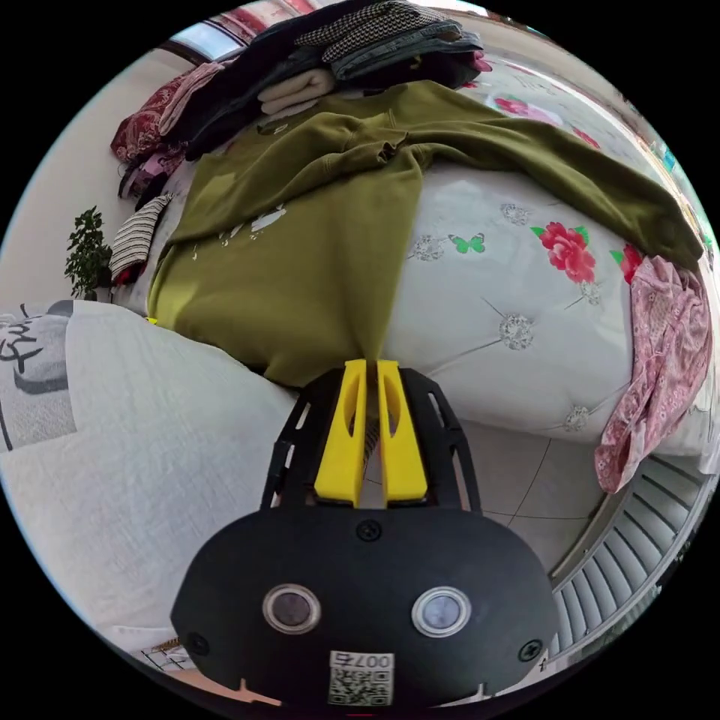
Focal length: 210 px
Operator: depth from camera for the spot at pixel <522, 523>
Round it.
Robot: 63 cm
Operator: which one is more distant the spot at pixel <548, 341> or the spot at pixel <458, 212>
Robot: The spot at pixel <458, 212>
Operator: Checking: how far is the spot at pixel <451, 298> from my camera right now? Round it.
Robot: 16 cm
Operator: how far between the spot at pixel <548, 341> and the spot at pixel <424, 196>
Round it.
Robot: 18 cm
Operator: camera to the spot at pixel <509, 301> distance pls
Round it.
Robot: 15 cm
Operator: What depth does the camera see the spot at pixel <424, 196> at? Round it.
Robot: 17 cm
